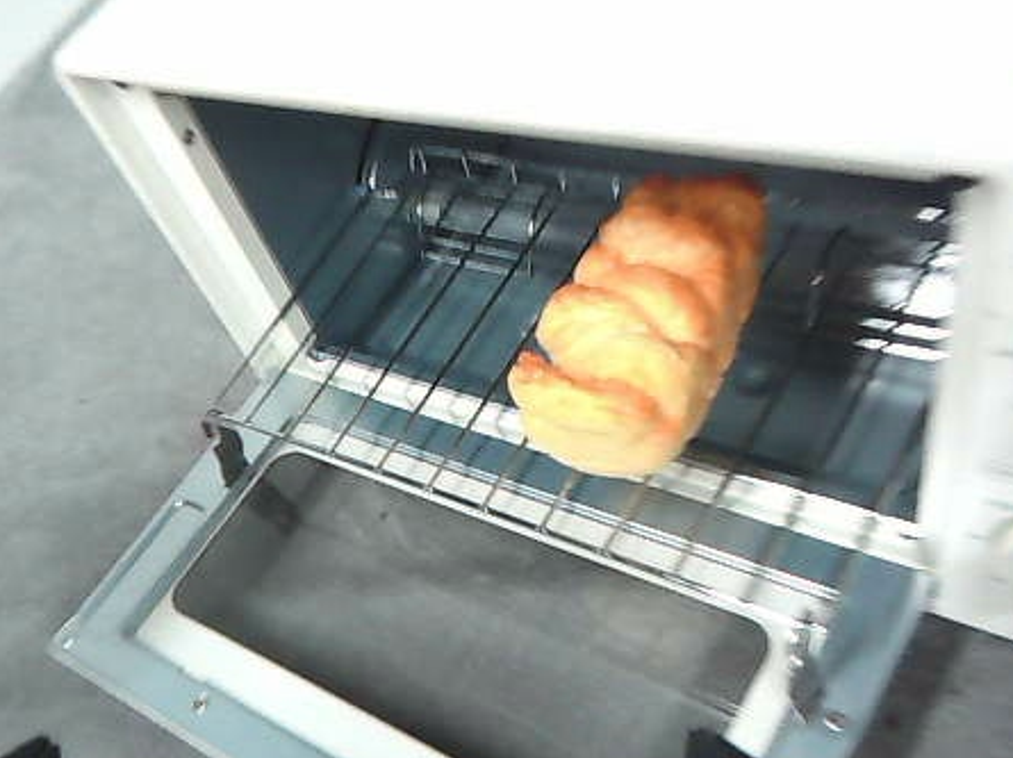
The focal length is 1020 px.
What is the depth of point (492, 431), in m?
0.413
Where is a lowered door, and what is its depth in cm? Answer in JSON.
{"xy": [308, 727], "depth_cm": 36.7}
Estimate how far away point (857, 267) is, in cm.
37.8
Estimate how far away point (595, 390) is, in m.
0.301
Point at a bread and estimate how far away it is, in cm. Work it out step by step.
Location: (647, 319)
Endpoints: (569, 466), (723, 177)
Size in the image = sqrt((723 - 569)**2 + (466 - 177)**2) = 327 px
Real size ~ 10.3 cm
Depth = focal length * real size / size in the image = 1020 * 10.3 / 327 = 32.1 cm
